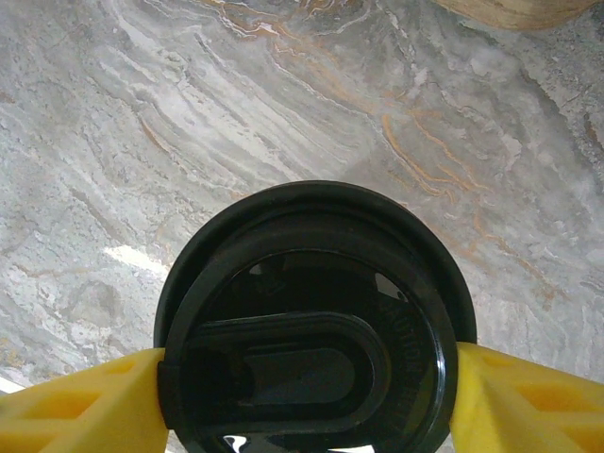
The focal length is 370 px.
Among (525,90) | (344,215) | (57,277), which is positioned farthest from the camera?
(57,277)

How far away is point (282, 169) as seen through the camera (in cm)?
20.5

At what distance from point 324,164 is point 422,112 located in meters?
0.06

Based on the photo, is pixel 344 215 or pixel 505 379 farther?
pixel 344 215

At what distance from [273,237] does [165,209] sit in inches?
5.84

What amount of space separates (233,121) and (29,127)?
0.12 m

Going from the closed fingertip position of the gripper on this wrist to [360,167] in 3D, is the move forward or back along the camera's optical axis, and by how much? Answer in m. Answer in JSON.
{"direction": "forward", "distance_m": 0.108}

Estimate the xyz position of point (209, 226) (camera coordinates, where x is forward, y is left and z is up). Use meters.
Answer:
(0.096, 0.024, 0.000)

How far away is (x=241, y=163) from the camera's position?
206mm

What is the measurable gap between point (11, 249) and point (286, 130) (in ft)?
0.60

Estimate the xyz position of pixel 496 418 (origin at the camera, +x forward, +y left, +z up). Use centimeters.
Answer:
(6.7, -3.6, -3.5)

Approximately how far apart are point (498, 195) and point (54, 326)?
274 millimetres

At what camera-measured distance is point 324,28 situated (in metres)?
0.19

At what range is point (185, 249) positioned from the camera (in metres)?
0.10

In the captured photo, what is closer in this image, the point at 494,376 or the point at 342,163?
the point at 494,376

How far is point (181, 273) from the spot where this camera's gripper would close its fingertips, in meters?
0.04

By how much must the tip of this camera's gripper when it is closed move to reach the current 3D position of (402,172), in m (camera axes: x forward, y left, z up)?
(0.107, -0.053, 0.065)

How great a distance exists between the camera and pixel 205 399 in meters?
0.09

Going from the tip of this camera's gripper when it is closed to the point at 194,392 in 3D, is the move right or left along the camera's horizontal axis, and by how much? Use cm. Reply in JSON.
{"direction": "left", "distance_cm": 2.7}

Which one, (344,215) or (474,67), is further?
(474,67)

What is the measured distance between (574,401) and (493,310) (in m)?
0.15

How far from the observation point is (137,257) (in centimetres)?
21.7

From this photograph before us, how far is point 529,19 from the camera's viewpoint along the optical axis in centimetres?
13.8

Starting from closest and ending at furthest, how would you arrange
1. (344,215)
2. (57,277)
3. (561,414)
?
(561,414)
(344,215)
(57,277)

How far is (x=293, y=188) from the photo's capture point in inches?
3.71

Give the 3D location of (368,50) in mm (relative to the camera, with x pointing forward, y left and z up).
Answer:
(193, -34, 93)

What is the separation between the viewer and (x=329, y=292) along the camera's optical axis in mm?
86
